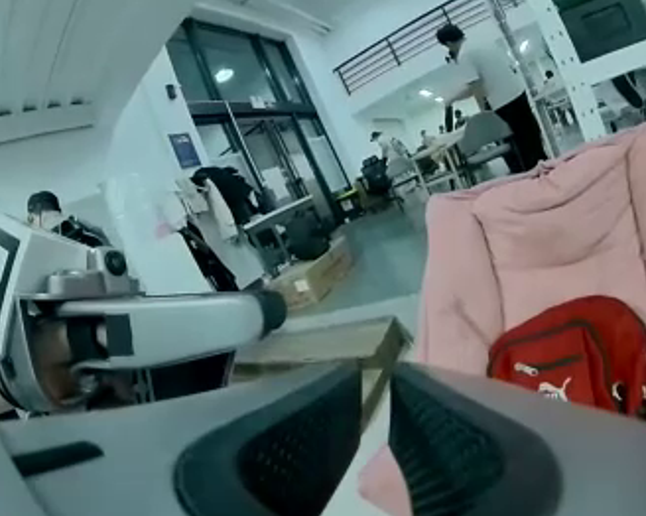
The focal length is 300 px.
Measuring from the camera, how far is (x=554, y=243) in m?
0.53

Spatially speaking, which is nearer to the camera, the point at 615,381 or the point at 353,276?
the point at 615,381

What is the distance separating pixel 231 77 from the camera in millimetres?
4255

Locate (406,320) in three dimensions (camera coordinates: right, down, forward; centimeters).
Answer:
(48.5, 37.4, 171.0)

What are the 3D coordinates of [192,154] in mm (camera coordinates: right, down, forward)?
(-1573, -1177, 3324)

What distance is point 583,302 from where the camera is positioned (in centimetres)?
44.7

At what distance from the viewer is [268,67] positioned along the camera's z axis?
4882 mm

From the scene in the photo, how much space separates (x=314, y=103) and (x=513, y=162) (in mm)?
4405

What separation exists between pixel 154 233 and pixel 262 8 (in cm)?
457.0

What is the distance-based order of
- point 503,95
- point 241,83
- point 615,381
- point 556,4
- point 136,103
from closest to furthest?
1. point 615,381
2. point 556,4
3. point 503,95
4. point 136,103
5. point 241,83

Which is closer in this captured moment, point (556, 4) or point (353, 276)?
point (556, 4)

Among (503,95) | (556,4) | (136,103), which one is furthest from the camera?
(136,103)

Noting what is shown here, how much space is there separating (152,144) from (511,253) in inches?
138.37

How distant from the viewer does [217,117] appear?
3.89 metres

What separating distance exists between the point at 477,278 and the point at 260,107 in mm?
4851

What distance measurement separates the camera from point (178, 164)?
10.345ft

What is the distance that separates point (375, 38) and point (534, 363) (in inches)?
259.52

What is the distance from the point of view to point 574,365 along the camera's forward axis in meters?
0.40

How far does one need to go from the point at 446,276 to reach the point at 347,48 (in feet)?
21.63

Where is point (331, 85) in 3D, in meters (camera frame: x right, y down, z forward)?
(0.099, -3.598, 5.654)

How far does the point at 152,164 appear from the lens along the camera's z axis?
2.93m

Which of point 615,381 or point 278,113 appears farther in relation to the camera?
point 278,113

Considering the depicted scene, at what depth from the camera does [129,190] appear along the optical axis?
2.57 meters
